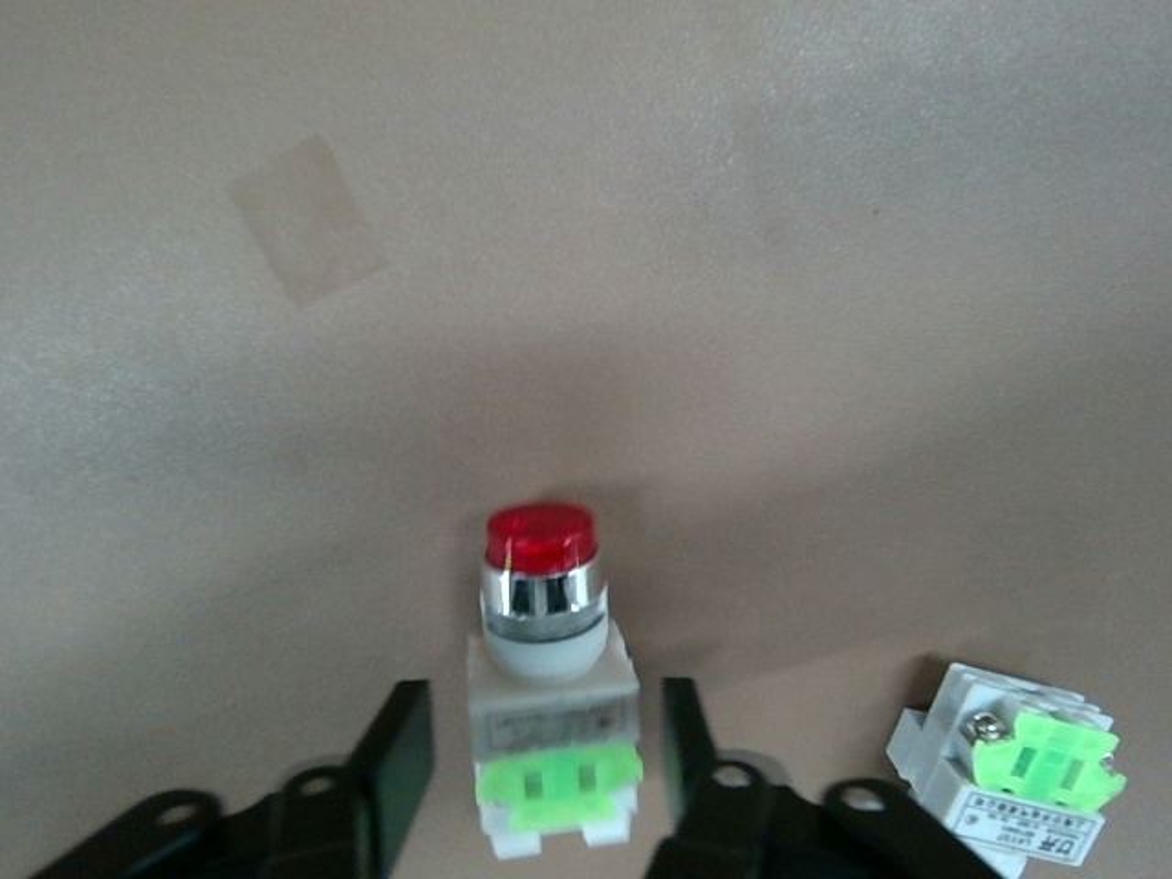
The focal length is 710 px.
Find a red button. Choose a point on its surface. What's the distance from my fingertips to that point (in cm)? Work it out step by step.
Where the fingertips would meet: at (547, 715), depth ≈ 16.4 cm
Red button: at (535, 539), depth ≈ 14.9 cm
Forward = object depth - fingertip depth = 14.9 - 16.4 = -1.5 cm
Right of the fingertips ≈ -0.1 cm
Down from the fingertips ≈ -4.3 cm
Distance = √(forward² + right² + down²) = √((-1.5)² + (-0.1)² + (-4.3)²) = 4.6 cm
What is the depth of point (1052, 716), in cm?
15.9
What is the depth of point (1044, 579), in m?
0.177
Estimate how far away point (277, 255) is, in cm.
15.2
